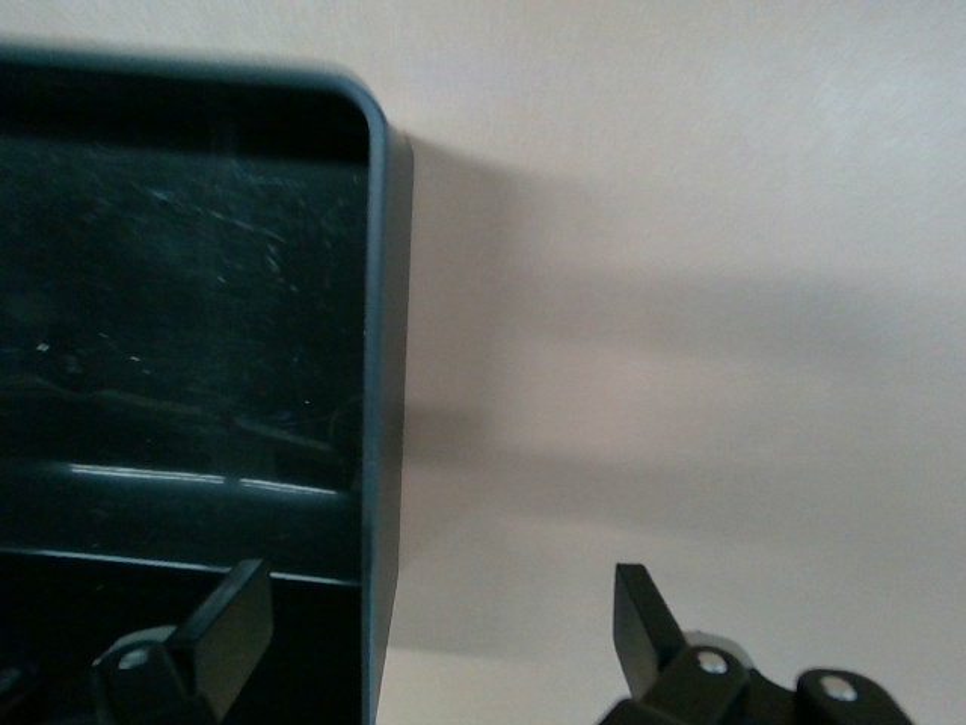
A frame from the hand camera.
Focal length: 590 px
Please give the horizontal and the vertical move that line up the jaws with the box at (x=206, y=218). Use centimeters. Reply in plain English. I'd say 10.5 centimeters left and 11.1 centimeters up.
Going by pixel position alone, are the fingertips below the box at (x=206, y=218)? Yep.
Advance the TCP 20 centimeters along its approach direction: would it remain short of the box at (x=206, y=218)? nope
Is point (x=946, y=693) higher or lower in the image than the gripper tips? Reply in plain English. Point (x=946, y=693) is lower in the image.
